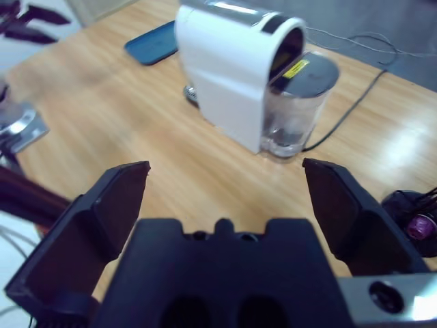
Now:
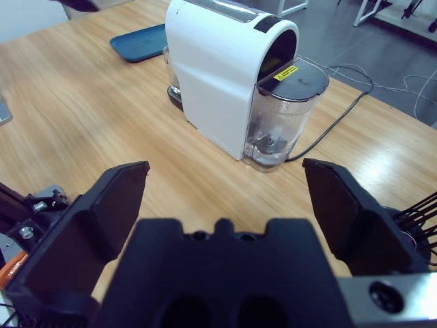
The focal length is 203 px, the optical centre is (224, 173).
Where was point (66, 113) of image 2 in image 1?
[95, 122]
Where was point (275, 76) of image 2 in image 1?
[286, 73]
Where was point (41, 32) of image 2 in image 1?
[60, 44]
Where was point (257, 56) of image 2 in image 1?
[266, 58]
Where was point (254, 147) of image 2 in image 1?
[270, 140]
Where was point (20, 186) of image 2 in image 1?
[66, 193]
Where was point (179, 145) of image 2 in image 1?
[198, 143]
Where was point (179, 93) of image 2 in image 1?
[194, 93]
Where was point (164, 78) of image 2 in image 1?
[178, 78]
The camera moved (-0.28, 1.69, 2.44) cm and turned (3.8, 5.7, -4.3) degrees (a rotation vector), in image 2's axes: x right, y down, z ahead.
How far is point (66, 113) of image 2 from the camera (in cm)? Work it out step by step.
In image 1: (95, 122)
Lens distortion: small
Corrected for the turn = (95, 122) rotated by (-3.8, -5.7, 4.3) degrees = (71, 122)
Disparity in y = 122 − 113 = 9 px, too small to triangulate
Depth ≈ 46.4 cm
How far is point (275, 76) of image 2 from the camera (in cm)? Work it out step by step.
In image 1: (286, 73)
Lens distortion: small
Corrected for the turn = (286, 73) rotated by (-3.8, -5.7, 4.3) degrees = (269, 95)
Disparity in y = 95 − 76 = 19 px
Pixels from centre = 95 − 173 = -78 px
Depth = (focal length × move down − pixels from centre × move ahead) ÷ disparity = (203 × 1.69 − (-78) × 2.44) ÷ 19 = (343.07 − (-190.32)) ÷ 19 = 533.39 ÷ 19 = 28.1 cm
